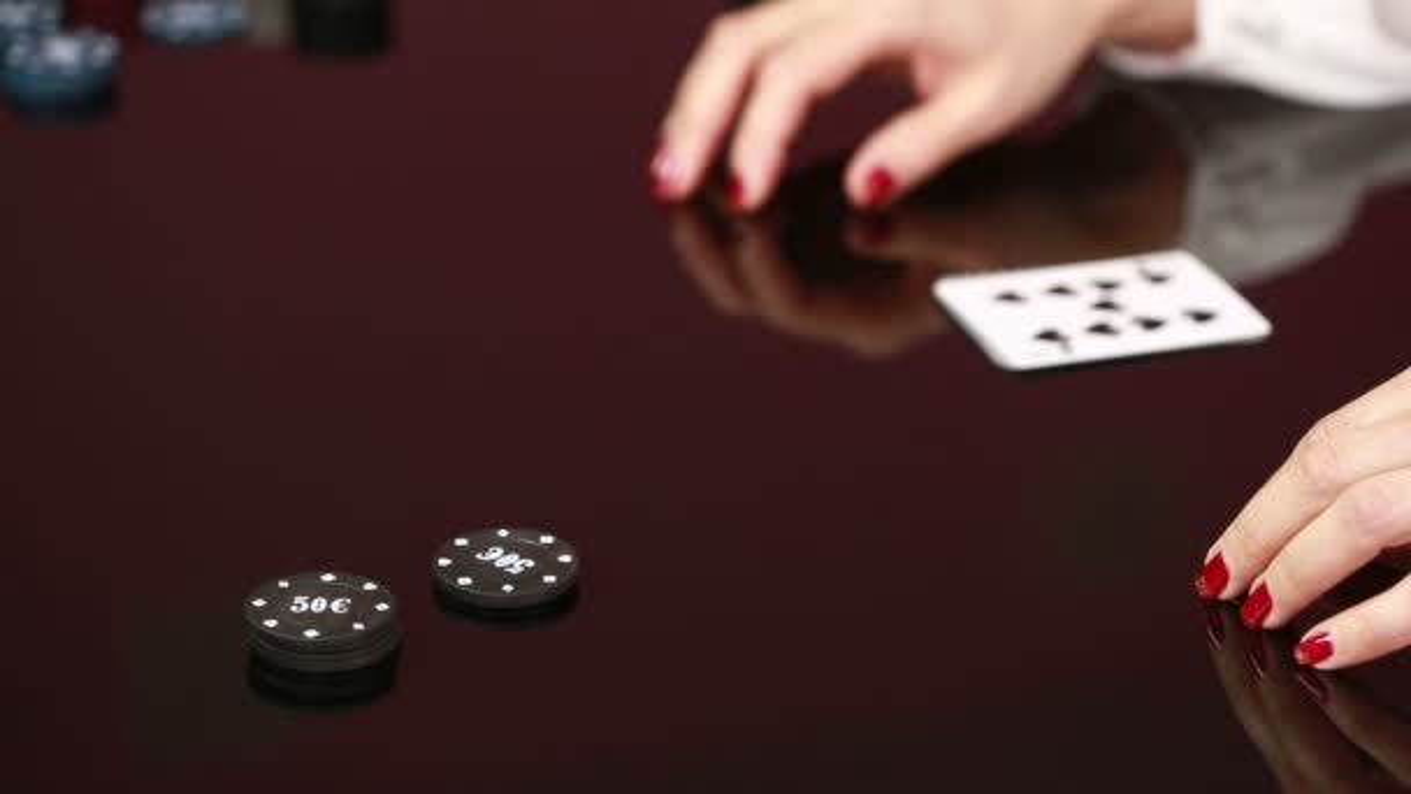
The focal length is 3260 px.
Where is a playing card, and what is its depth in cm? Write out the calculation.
Location: (1098, 309)
Endpoints: (948, 312), (1256, 309)
Size in pixels = √((1256 − 948)² + (312 − 309)²) = 308 px
True size ≈ 9.2 cm
Depth = focal length × true size / size in pixels = 3260 × 9.2 / 308 = 97.4 cm
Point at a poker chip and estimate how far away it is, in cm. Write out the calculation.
Location: (323, 623)
Endpoints: (247, 621), (400, 623)
Size in pixels = √((400 − 247)² + (623 − 621)²) = 153 px
True size ≈ 3.7 cm
Depth = focal length × true size / size in pixels = 3260 × 3.7 / 153 = 78.8 cm
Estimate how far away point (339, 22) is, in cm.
126.1
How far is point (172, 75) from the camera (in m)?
1.21
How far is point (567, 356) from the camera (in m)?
0.95
